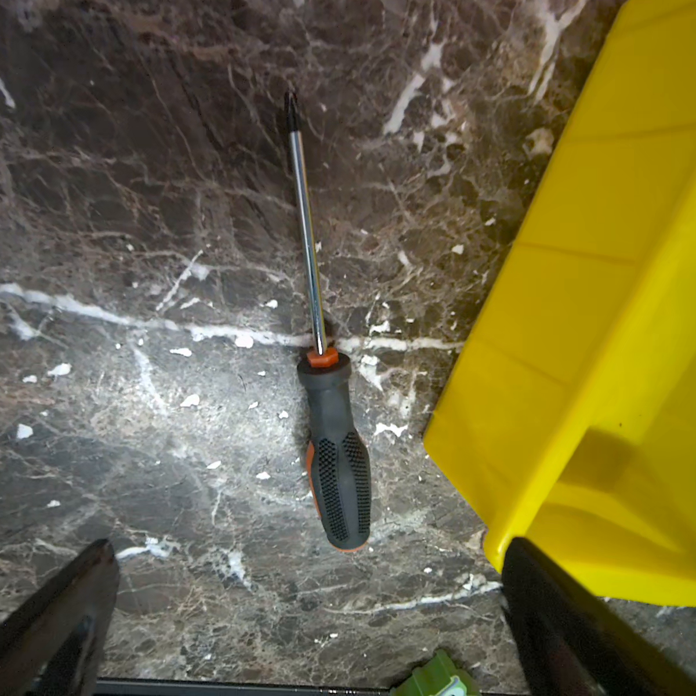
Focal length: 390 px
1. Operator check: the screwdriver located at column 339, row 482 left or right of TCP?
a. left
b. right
b
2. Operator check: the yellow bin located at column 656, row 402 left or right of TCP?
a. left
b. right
b
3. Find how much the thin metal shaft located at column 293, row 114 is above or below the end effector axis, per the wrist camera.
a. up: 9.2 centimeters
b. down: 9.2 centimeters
a
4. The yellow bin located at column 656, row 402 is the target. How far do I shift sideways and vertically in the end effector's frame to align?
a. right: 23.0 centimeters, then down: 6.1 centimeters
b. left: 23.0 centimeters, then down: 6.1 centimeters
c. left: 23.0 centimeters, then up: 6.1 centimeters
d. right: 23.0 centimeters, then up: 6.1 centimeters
a
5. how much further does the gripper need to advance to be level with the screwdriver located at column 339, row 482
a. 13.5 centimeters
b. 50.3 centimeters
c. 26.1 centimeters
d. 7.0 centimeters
d
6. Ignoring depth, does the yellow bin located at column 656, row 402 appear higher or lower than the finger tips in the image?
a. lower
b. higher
b
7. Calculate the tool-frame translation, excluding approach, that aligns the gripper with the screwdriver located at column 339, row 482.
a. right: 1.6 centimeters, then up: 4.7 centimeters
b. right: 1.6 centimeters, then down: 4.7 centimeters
b
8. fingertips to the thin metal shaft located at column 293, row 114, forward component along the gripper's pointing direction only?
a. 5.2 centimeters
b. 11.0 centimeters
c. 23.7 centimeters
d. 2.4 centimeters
b
